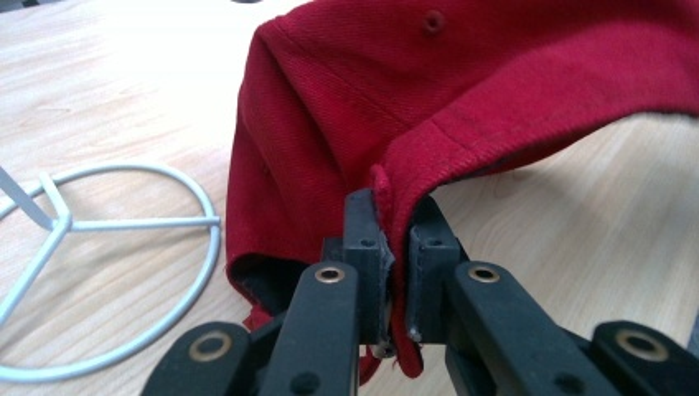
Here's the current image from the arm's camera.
Give an estimate of the distance between the spot at (351, 165) and the spot at (525, 126). (in inches) Roughly is fine.
2 inches.

depth of the spot at (632, 306)
(in inches) Roughly is fine.
8 inches.

Who is nearer to the camera, the spot at (525, 126) or the spot at (391, 141)?
The spot at (525, 126).

Estimate the distance from the camera to the spot at (506, 207). (in inches) Roughly is fine.
10 inches.

